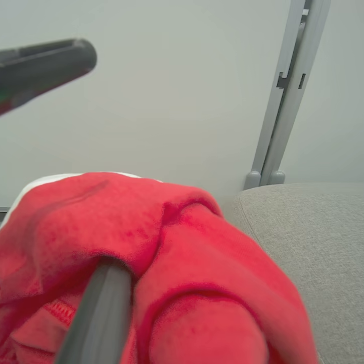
Input: Not the pixel distance, the real one: how far is pixel x=277, y=15 from pixel x=137, y=16 in cm?
Output: 30.4
Input: If I drew a straight line from pixel x=283, y=123 to pixel x=22, y=142, how long would it be in cm?
Output: 71.4
Input: What's the camera depth reading for pixel x=22, y=142 in cm?
Output: 64.2
Input: What's the depth of pixel x=109, y=52 in this frame in cm?
Output: 56.1
Input: Could you estimate how far pixel x=137, y=16 is from the camera in cm?
Output: 53.3
Input: Give the depth of pixel x=277, y=15 relative to the camera. (Unit: cm)
Output: 57.6
